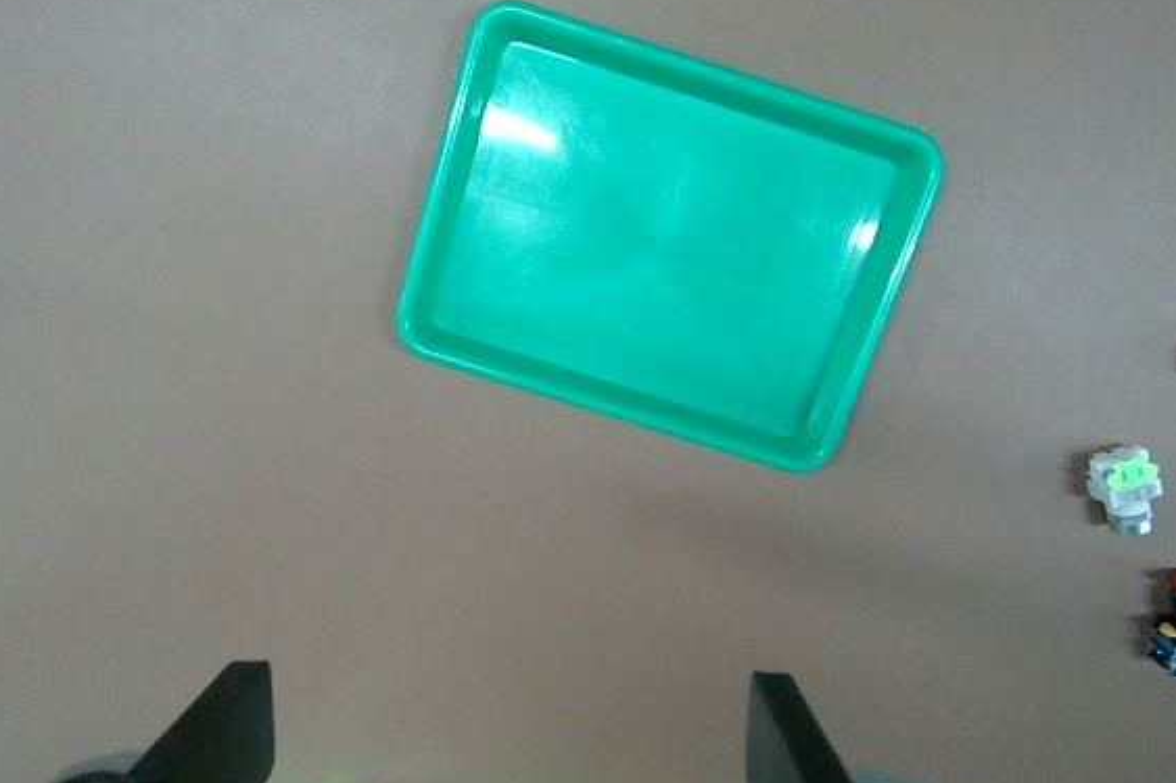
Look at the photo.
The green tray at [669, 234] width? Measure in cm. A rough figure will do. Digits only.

34

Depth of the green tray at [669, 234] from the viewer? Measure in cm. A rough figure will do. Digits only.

59

